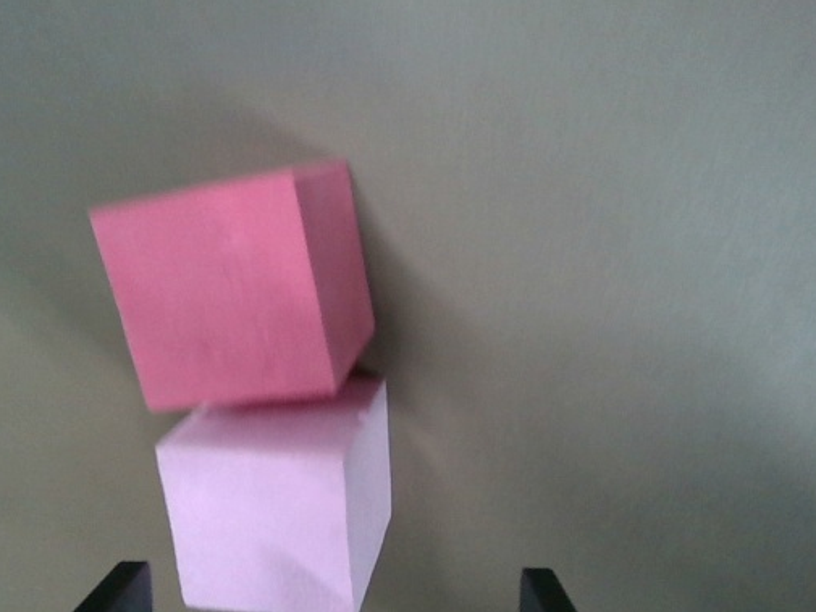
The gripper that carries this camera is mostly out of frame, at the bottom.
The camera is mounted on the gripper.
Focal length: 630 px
Need to align with the pale pink block located at (277,491): what's my horizontal and vertical correction? The offset is 19 mm left and 23 mm up.
What's the distance from my viewpoint to the pale pink block located at (277,491)? The pale pink block located at (277,491) sits about 183 mm away.
